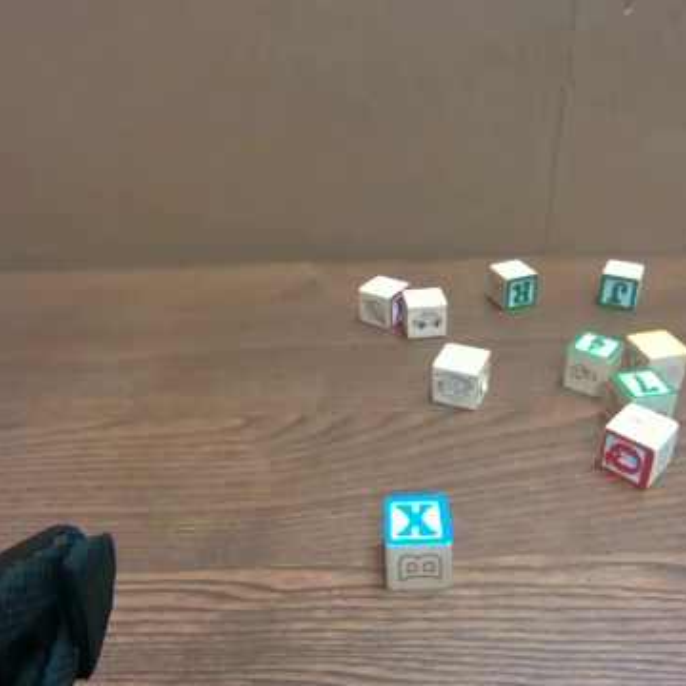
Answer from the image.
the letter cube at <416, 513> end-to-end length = 1.7 in.
